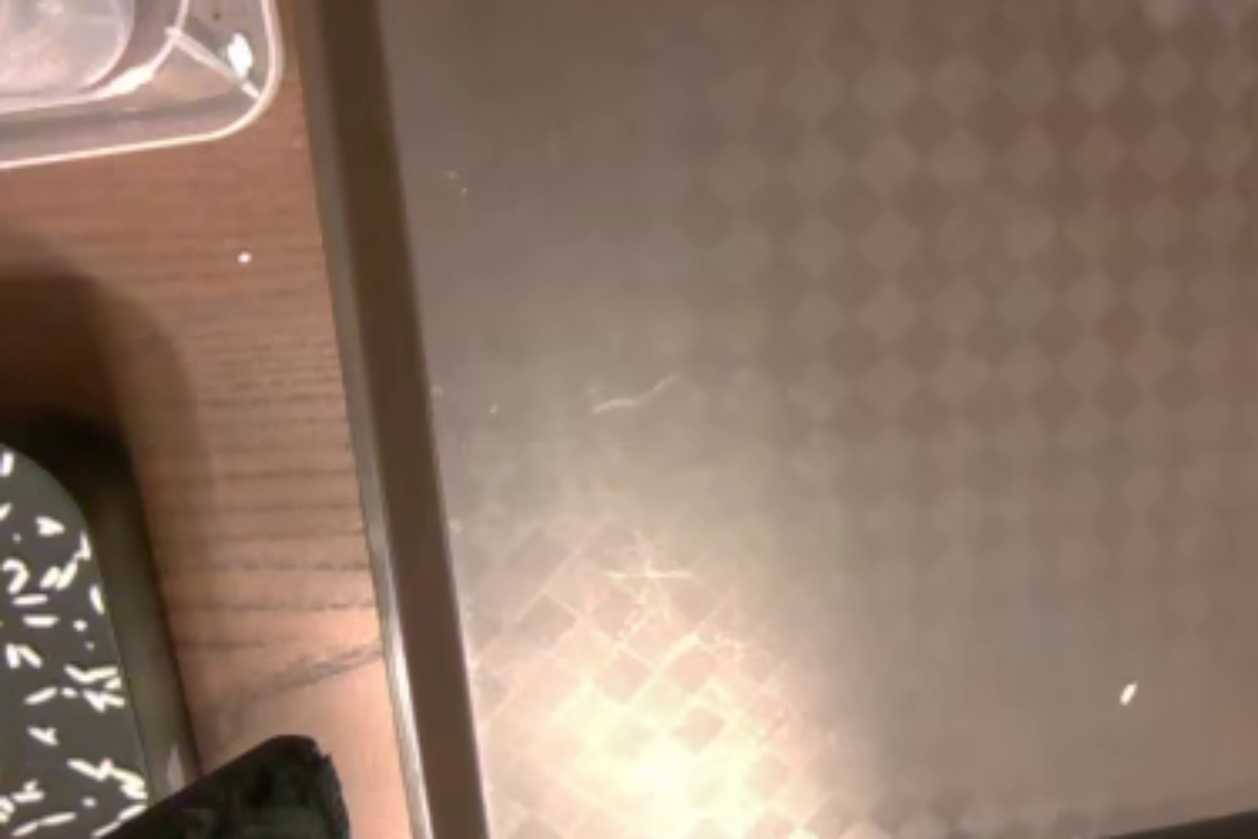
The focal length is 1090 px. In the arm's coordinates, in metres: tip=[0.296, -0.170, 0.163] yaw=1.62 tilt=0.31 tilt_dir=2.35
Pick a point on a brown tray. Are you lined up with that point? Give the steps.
Brown tray: pixel (940, 149)
Where the gripper would land: (623, 373)
Error right in the image ≈ 0.076 m
Error up in the image ≈ 0.051 m
Image right, in the arm's axes = (cos(yaw), sin(yaw)) = (cos(1.62), sin(1.62)) = (-0.049, 0.999)
Image up, in the arm's axes = (-sin(yaw), cos(yaw)) = (-0.999, -0.049)
Move = error right × image right + error up × image up = 0.076 × (-0.049, 0.999) + 0.051 × (-0.999, -0.049) = (-0.055, 0.073) m
Goal = tip + move = (0.296, -0.170) + (-0.055, 0.073) = (0.241, -0.097) m
Distance to move = √((-0.055)² + 0.073²) = 0.091 m
Lined up (within 0.02 m)? 0.091 ≥ 0.02, so no
